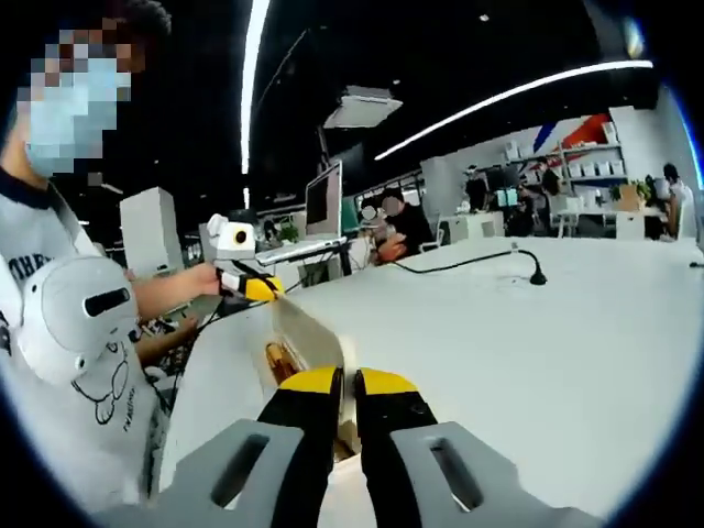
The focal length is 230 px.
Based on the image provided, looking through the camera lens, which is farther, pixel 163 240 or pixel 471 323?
pixel 163 240

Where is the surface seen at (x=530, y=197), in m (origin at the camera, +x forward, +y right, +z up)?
(3.339, 3.522, 1.278)

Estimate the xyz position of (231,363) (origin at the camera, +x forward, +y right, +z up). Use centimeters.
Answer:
(28.6, -17.2, -14.7)

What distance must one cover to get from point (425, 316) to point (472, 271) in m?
0.270

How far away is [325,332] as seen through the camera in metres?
0.151

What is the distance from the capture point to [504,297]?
33.3cm

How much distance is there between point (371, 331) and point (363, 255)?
1842mm

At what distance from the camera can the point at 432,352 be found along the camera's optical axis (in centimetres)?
24.5

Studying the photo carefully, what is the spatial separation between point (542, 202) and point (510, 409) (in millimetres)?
4841

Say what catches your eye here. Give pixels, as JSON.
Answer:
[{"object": "white shirt", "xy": [123, 449]}]

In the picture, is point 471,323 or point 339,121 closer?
point 471,323

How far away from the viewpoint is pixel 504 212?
3.490 meters

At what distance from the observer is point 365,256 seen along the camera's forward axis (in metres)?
2.212

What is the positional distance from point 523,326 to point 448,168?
599.4 cm

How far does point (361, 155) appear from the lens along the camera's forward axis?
1.888m

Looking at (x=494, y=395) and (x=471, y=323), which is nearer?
(x=494, y=395)

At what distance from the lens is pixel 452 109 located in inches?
125.83

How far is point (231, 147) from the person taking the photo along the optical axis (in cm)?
348.0
